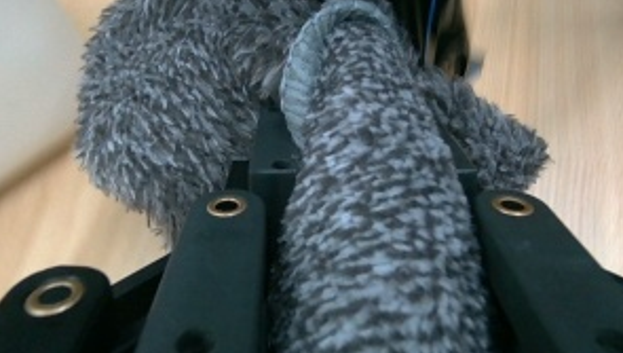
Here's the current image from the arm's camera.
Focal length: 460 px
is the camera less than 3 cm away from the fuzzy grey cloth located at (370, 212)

No

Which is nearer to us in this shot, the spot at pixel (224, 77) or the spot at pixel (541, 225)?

The spot at pixel (541, 225)

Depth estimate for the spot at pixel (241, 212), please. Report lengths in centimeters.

7.5 cm

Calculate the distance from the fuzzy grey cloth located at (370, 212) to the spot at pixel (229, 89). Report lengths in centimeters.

5.5 cm

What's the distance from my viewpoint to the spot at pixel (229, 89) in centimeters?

10.8 cm

